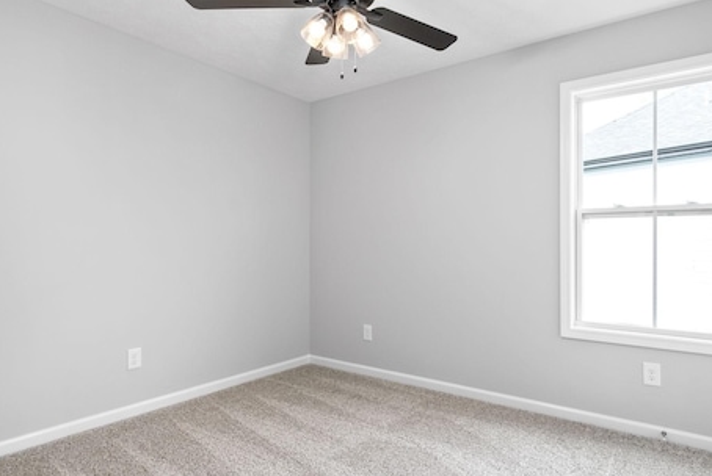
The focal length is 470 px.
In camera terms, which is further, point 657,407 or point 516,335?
point 516,335

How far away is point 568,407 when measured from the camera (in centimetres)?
294

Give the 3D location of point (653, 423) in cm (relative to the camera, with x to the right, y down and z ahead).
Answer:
(173, 108, 263)

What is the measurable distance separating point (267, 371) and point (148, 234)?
152cm

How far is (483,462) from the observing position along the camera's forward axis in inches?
94.4

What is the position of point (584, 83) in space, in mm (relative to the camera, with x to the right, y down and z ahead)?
(1437, -969, 2893)

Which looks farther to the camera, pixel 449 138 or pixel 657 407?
pixel 449 138

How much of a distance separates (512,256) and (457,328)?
691mm

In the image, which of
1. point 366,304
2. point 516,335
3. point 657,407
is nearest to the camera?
point 657,407

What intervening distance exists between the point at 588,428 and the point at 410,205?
198cm

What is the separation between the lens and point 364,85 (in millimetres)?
3967

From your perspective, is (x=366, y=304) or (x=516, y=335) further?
(x=366, y=304)

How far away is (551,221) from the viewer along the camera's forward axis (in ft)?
9.95

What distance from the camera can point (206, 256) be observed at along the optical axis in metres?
3.59

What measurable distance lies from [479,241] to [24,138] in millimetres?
2849

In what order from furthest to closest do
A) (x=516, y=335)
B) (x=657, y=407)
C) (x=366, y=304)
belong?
1. (x=366, y=304)
2. (x=516, y=335)
3. (x=657, y=407)

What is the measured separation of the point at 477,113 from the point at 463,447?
2.23m

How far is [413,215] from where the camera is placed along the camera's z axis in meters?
3.74

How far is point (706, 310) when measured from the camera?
2.55 meters

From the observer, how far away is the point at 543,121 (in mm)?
3068

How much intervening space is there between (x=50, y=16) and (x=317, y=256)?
2.55m

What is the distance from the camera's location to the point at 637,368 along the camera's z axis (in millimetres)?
2694

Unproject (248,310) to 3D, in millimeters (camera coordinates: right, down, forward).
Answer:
(-866, 596, 3880)
